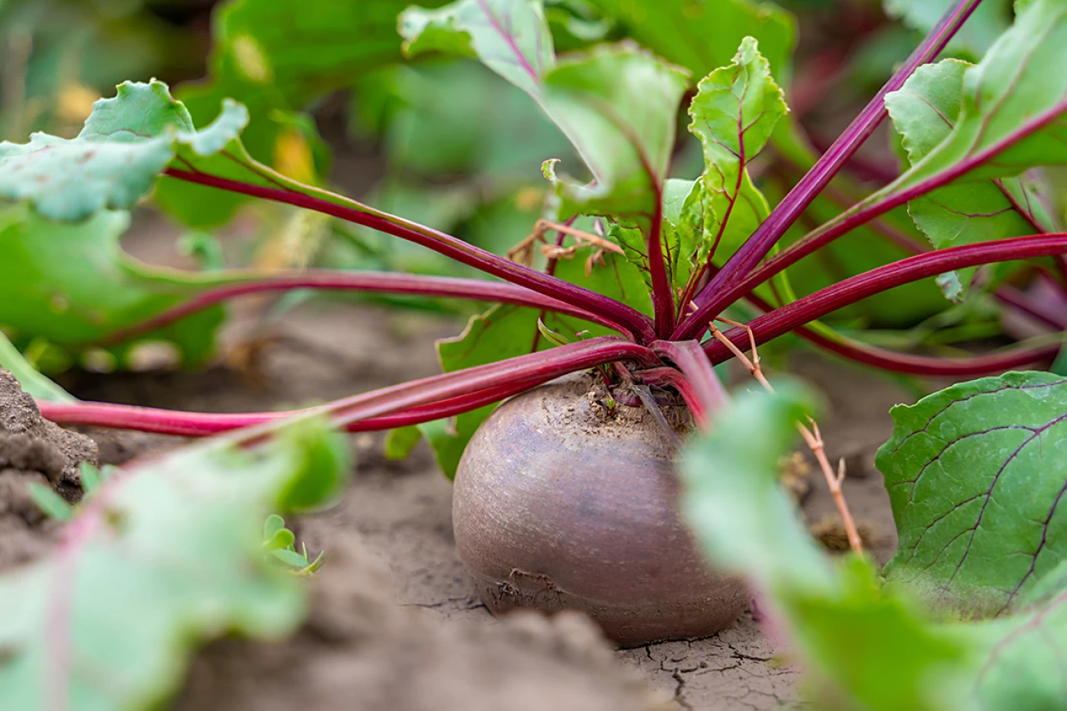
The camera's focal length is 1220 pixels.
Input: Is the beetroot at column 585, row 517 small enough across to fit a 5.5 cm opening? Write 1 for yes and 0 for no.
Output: 0
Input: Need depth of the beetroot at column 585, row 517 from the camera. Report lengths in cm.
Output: 31.3
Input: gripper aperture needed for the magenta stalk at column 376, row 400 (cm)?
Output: 0.9
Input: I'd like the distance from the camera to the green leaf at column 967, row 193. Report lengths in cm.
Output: 33.8
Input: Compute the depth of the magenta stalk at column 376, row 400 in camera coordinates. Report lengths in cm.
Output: 30.4
